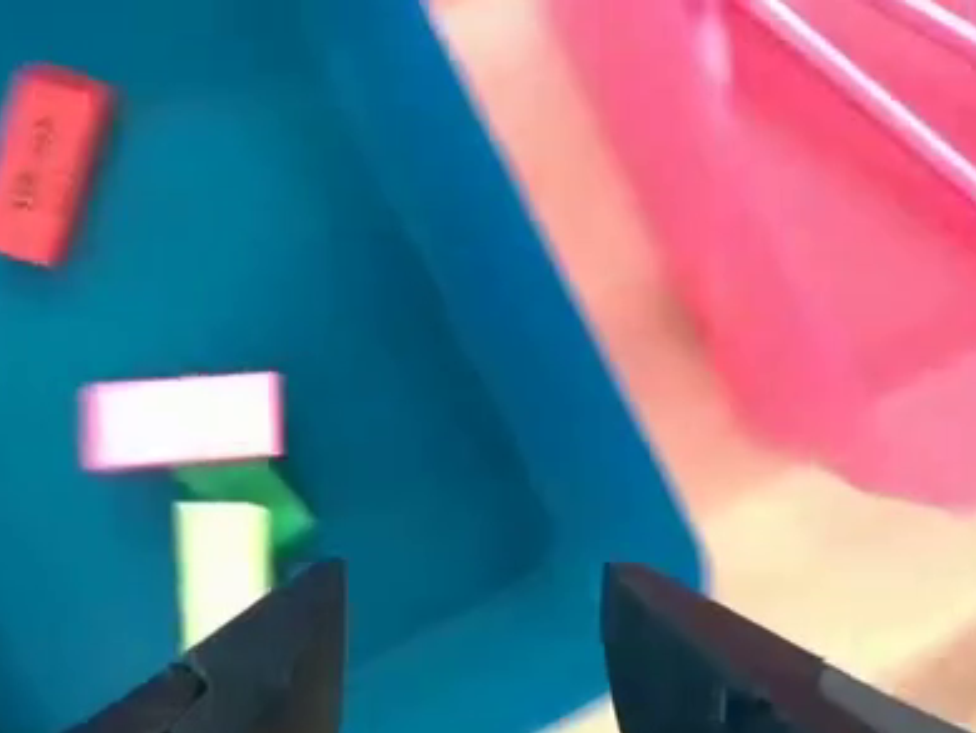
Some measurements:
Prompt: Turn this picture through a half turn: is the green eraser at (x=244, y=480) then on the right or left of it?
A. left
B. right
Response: B. right

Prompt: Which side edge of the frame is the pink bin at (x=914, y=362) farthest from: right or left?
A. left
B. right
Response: A. left

